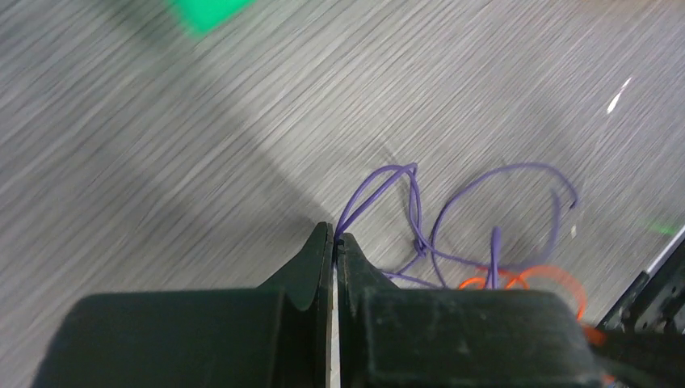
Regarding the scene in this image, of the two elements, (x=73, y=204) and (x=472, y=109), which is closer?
(x=73, y=204)

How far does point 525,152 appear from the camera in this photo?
0.192m

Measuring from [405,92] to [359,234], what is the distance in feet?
0.221

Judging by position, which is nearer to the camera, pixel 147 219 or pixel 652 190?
pixel 147 219

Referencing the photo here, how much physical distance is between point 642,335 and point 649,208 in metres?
0.134

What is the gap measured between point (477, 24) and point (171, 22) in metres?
0.130

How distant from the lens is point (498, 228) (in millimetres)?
198

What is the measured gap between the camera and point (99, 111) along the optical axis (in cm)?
11.2

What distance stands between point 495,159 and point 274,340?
17.8 cm

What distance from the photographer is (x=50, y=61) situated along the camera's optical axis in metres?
0.105

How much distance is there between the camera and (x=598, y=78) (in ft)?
0.663

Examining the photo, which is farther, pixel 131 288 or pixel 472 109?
pixel 472 109

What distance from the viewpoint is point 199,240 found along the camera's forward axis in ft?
0.442

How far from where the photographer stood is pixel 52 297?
0.119 meters

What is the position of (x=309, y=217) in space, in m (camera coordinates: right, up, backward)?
(-0.014, -0.010, -0.150)

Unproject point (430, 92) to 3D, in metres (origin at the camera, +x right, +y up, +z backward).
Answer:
(0.040, 0.047, -0.160)

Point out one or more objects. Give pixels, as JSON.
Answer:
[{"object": "purple cable", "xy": [415, 202]}]

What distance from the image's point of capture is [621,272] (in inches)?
10.32
